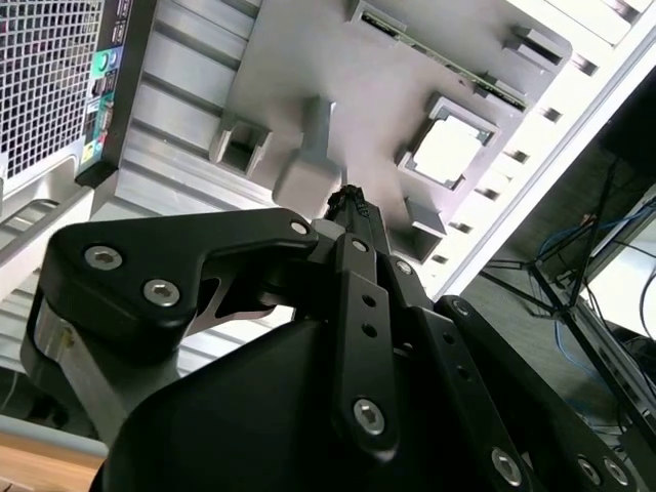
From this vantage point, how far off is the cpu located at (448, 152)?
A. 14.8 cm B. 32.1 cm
B. 32.1 cm
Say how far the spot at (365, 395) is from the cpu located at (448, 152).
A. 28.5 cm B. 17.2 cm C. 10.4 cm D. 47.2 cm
A. 28.5 cm
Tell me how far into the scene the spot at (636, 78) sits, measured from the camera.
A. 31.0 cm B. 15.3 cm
A. 31.0 cm
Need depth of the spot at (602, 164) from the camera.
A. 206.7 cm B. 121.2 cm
B. 121.2 cm
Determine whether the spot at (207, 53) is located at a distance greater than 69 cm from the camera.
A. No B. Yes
A. No
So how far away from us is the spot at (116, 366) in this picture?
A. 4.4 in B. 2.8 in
B. 2.8 in
